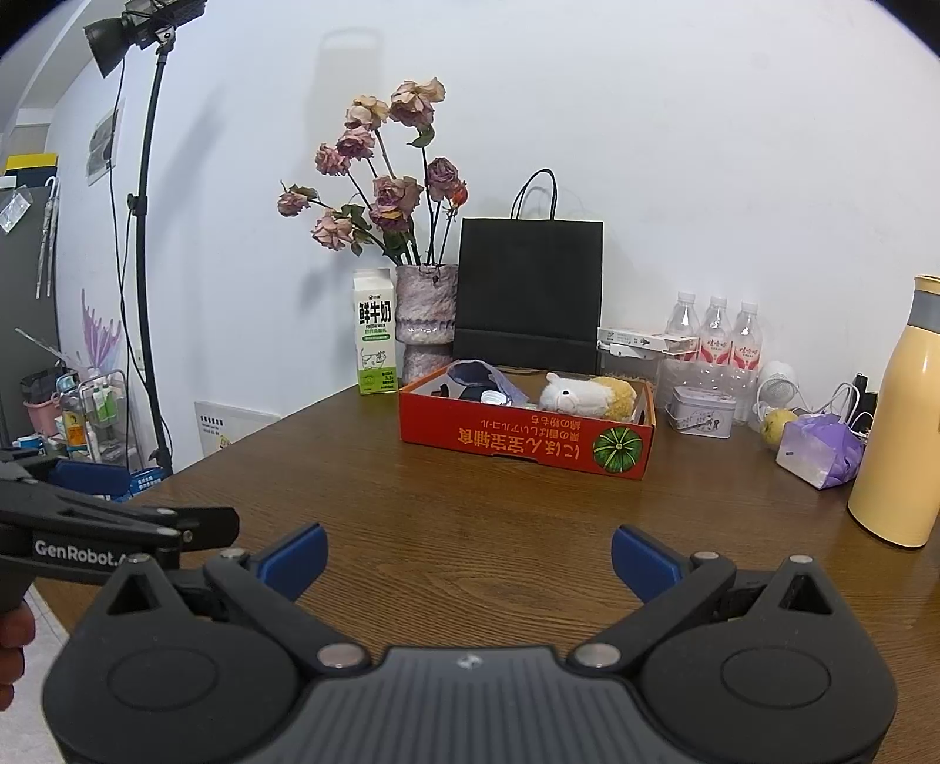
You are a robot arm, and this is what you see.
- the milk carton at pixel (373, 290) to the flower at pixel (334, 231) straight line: 135 mm
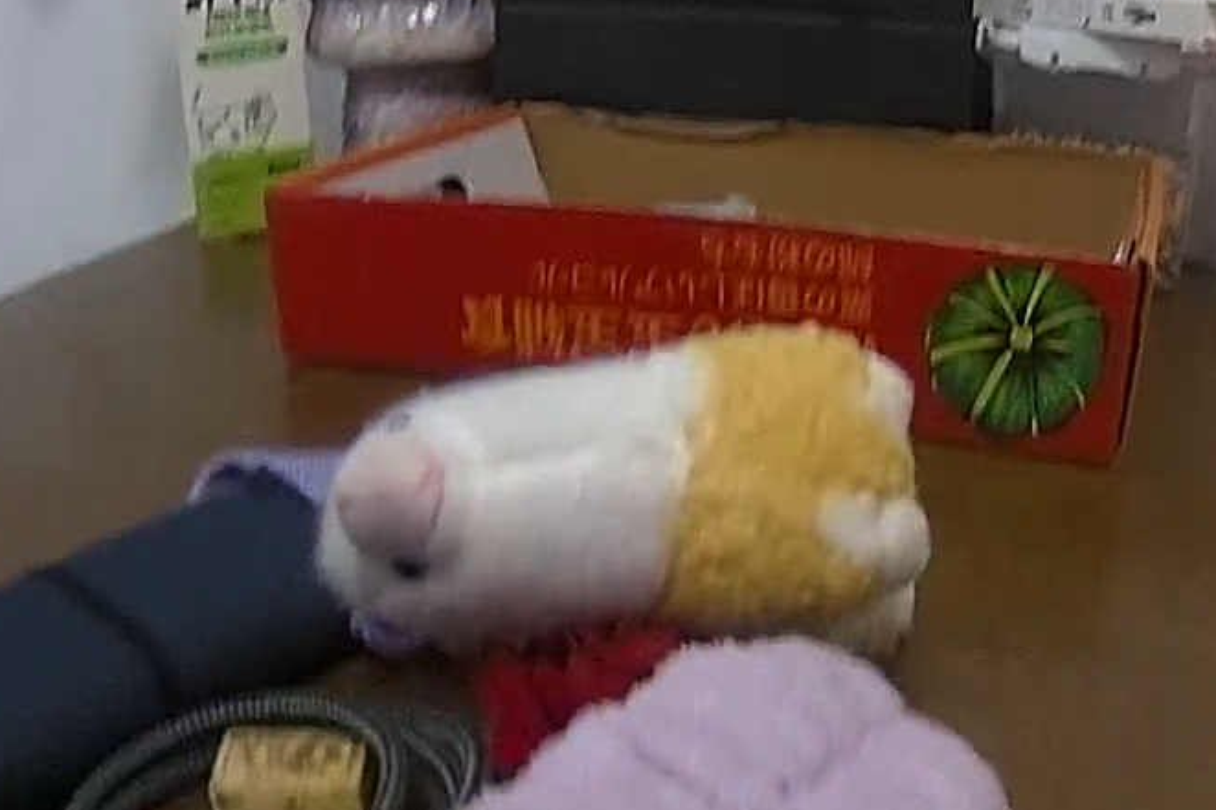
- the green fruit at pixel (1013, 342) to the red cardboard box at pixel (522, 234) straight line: 173 mm
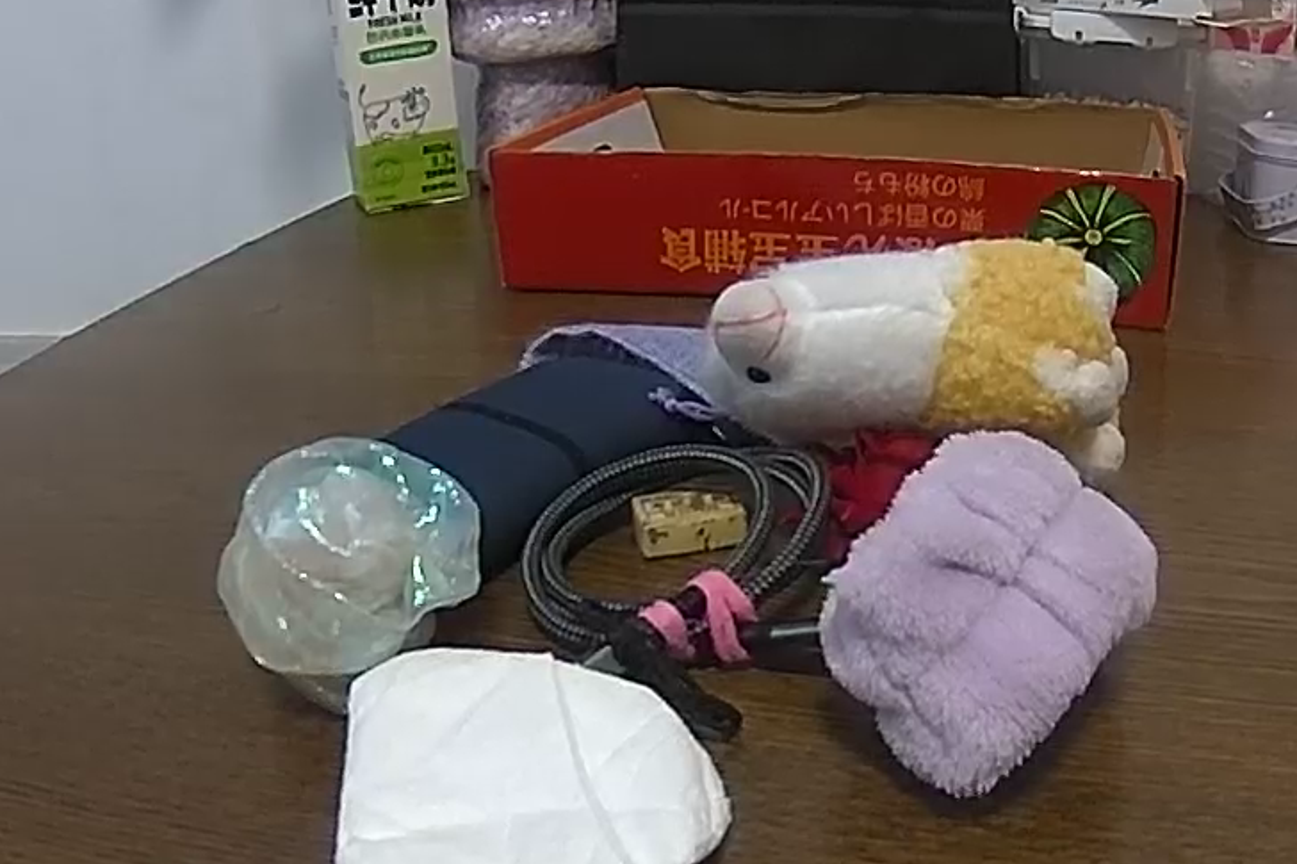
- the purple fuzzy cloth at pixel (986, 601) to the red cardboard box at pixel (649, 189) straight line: 389 mm
